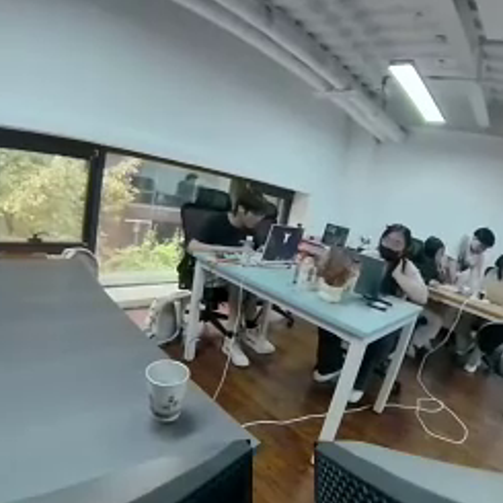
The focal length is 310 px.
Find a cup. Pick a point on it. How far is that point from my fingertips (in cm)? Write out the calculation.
Where the fingertips would meet: pixel (307, 431), depth ≈ 11.0 cm
Cup: pixel (169, 391), depth ≈ 47.0 cm
Ahead = object depth - fingertip depth = 47.0 - 11.0 = 36.0 cm
Right of the fingertips ≈ -19.6 cm
Down from the fingertips ≈ 11.2 cm
Distance = sqrt(ahead^2 + right^2 + down^2) = sqrt(36.0^2 + (-19.6)^2 + 11.2^2) = 42.5 cm
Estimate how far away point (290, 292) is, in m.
1.465
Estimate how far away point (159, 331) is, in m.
2.061
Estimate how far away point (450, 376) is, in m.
2.749
